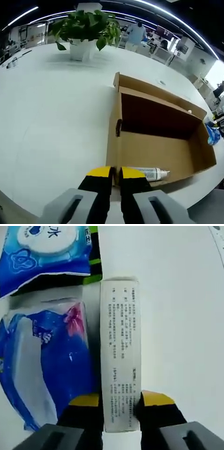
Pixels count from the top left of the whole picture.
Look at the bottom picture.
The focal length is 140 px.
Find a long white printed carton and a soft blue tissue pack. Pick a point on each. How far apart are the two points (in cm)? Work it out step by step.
Long white printed carton: pixel (118, 340), depth ≈ 9.5 cm
Soft blue tissue pack: pixel (34, 360), depth ≈ 8.5 cm
Offset across the image ≈ 6.3 cm
Depth offset = 9.5 − 8.5 = 1.0 cm
Straight-line distance = √(offset across the image² + depth offset²) = √(6.3² + 1.0²) = 6.4 cm
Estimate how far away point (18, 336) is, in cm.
8.5
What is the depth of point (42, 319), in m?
0.097
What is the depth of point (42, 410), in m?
0.083
